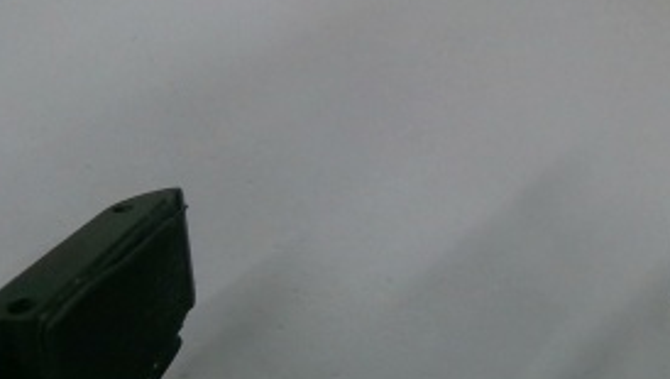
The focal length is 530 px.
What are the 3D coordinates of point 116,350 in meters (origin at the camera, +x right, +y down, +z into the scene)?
(-0.028, 0.021, 0.071)

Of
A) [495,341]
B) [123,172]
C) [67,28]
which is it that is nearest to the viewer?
[495,341]

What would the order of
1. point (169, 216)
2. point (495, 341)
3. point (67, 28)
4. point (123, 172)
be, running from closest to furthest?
point (169, 216), point (495, 341), point (123, 172), point (67, 28)

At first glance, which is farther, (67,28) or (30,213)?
(67,28)

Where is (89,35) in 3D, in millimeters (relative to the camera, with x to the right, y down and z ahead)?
(-70, -44, 157)

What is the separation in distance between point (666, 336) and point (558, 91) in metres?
0.068

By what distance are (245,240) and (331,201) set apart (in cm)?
2.2

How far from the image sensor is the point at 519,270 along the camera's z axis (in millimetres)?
121

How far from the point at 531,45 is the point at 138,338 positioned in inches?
5.11

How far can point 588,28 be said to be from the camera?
0.154 meters

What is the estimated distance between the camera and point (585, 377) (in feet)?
0.361

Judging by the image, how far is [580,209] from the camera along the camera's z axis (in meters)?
0.127

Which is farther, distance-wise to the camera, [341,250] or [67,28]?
[67,28]

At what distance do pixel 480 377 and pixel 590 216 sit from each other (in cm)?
4.9

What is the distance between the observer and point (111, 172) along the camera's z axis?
13.7 centimetres

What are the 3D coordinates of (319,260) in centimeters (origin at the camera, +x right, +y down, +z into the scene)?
(-0.3, 1.6, 12.4)

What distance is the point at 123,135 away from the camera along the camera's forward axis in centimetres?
14.2

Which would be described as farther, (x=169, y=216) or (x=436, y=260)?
(x=436, y=260)

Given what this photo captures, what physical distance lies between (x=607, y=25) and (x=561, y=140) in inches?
1.84

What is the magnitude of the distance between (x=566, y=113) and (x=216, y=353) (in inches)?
4.21

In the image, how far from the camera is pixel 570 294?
11.8cm

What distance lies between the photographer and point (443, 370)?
11.2cm

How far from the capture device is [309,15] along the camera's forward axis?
15.8 centimetres
